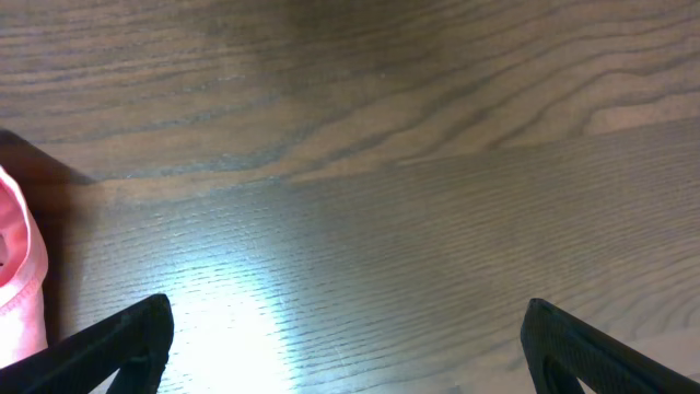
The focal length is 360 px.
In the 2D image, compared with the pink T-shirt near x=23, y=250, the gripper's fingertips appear lower.
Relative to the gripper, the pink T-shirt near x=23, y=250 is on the left.
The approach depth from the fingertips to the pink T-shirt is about 10 cm.
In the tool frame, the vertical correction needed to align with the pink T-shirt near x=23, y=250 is 4 cm down.
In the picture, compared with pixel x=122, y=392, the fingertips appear higher.
